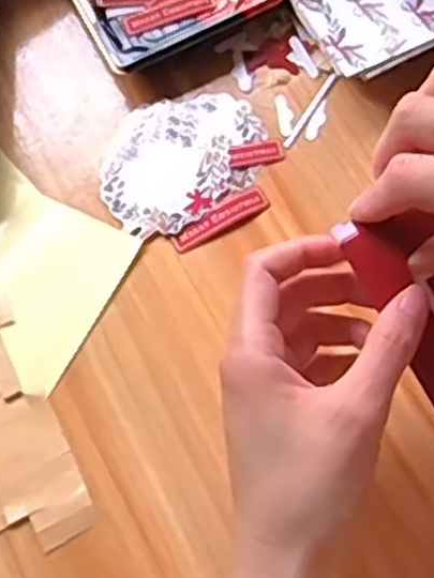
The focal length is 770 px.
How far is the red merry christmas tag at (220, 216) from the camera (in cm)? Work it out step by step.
Endpoints: (173, 244), (264, 195)
True span ~ 5.8 cm
Span in the image = sqrt((264 - 173)**2 + (244 - 195)**2) = 103 px
Depth = focal length * true span / span in the image = 770 * 5.8 / 103 = 43.4 cm
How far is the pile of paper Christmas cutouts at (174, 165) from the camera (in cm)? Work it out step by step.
Endpoints: (102, 173), (257, 173)
True span ~ 8.9 cm
Span in the image = 257 - 102 = 155 px
Depth = focal length * true span / span in the image = 770 * 8.9 / 155 = 44.2 cm
